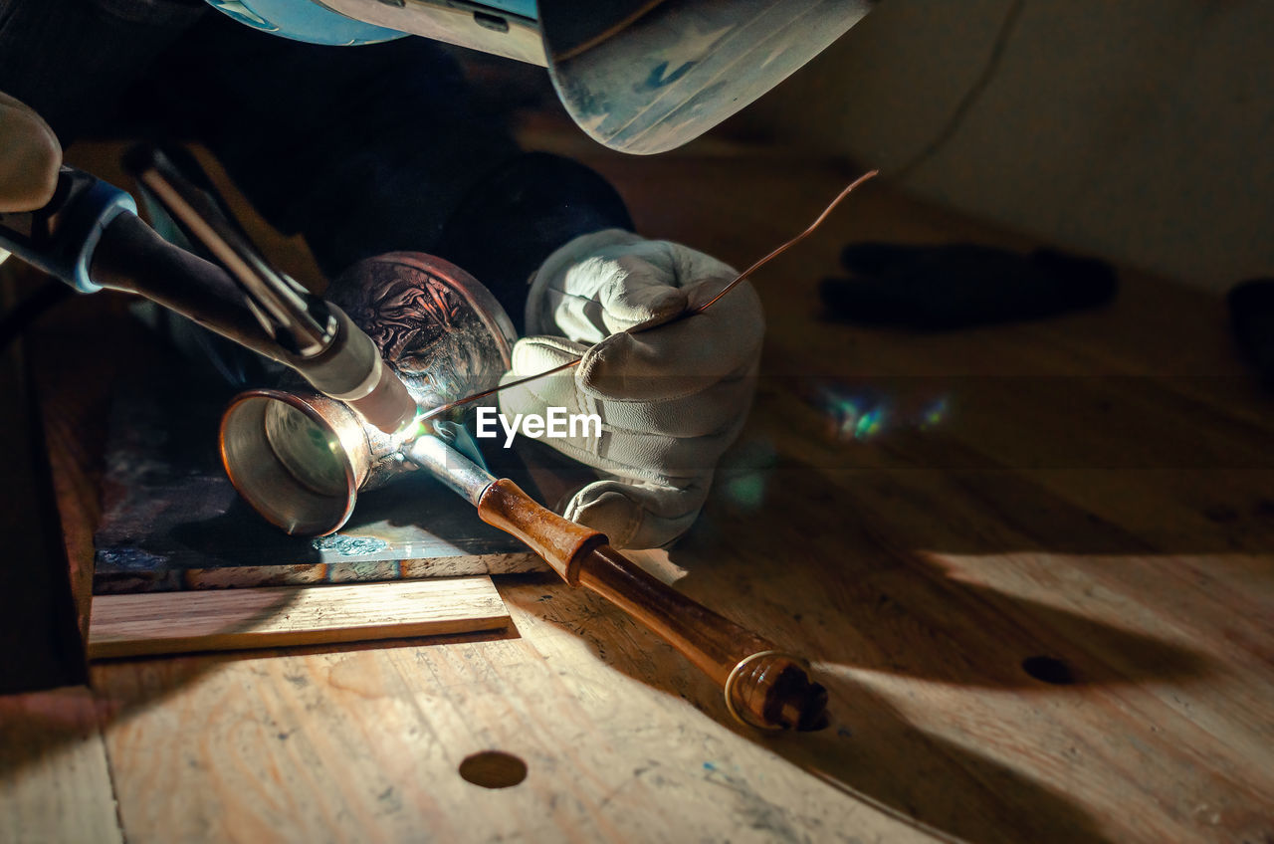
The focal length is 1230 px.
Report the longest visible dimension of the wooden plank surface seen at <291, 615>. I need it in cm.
~14.1 cm
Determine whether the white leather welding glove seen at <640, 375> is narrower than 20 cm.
yep
